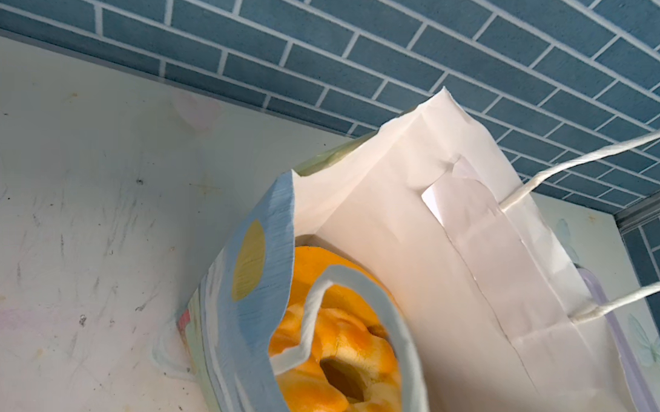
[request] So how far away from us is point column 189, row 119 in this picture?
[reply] around 18.8 inches
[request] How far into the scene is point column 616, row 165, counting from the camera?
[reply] around 27.1 inches
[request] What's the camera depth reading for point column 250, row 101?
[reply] around 21.1 inches
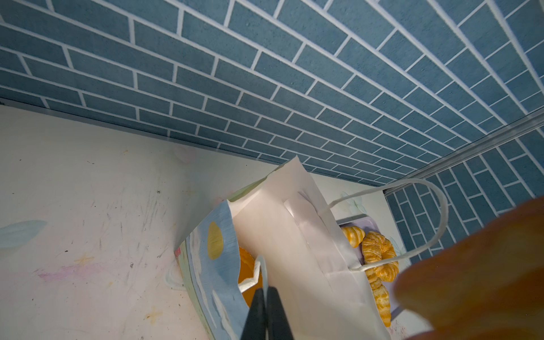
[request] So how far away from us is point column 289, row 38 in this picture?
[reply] around 12.3 inches
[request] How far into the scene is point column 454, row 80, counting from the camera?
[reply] around 16.2 inches
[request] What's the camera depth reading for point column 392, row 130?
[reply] around 21.1 inches
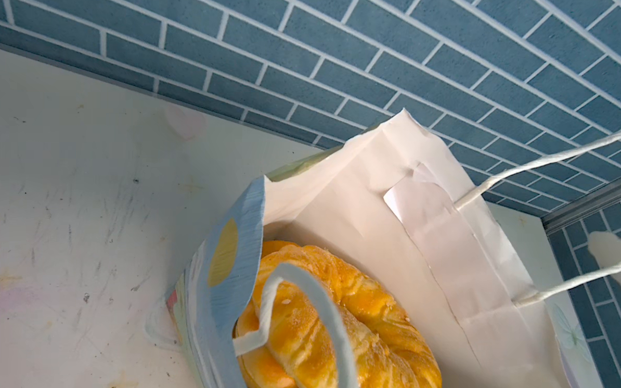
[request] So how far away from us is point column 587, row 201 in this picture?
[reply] around 31.0 inches
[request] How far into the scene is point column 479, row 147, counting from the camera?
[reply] around 24.8 inches
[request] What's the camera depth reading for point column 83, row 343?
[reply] around 12.2 inches
